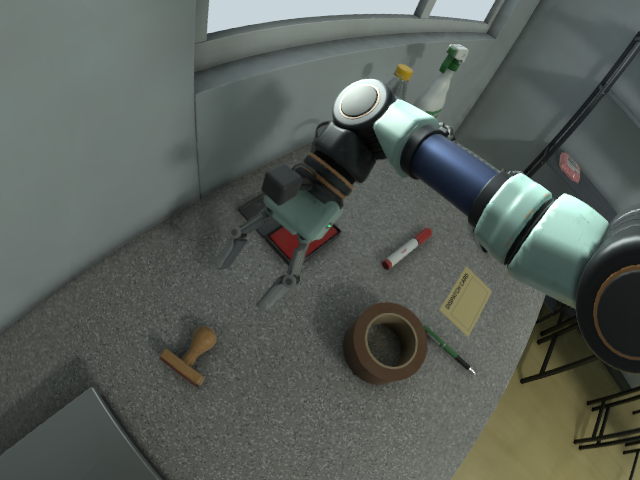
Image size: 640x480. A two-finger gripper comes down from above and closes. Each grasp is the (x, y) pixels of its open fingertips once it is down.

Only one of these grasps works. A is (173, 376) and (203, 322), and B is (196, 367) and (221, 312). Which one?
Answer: A

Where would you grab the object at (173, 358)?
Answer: [[178, 380], [204, 324]]

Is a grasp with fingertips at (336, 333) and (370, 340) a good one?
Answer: Yes

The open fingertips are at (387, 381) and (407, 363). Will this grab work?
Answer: No

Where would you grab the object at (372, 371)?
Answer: [[390, 360], [404, 385]]

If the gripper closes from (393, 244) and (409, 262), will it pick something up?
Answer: Yes

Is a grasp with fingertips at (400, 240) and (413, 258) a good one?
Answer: Yes

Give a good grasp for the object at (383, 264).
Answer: [[400, 241], [413, 257]]

